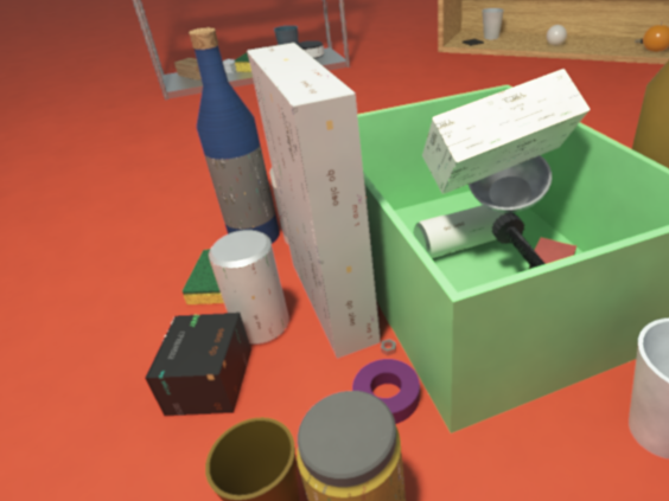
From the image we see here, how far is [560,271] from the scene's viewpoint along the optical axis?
15.58 inches

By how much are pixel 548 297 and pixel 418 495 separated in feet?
0.67

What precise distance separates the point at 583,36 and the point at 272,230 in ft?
4.17

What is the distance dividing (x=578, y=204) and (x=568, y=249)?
0.10m

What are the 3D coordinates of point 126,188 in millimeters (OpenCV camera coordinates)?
(-378, -114, 975)

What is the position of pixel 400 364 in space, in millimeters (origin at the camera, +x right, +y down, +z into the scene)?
(70, 120, 529)

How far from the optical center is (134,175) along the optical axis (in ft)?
3.34

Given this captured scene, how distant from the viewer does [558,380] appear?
1.594 ft

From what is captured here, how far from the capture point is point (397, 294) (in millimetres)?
530

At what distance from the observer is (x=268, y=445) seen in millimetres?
437

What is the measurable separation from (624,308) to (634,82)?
0.96 meters

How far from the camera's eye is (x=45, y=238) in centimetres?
86.3

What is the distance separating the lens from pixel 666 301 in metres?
0.47

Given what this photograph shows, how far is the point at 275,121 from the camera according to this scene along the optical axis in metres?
0.50

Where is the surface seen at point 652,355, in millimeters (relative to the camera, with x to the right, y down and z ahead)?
(291, 97, 433)

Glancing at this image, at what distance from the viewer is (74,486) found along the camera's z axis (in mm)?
497
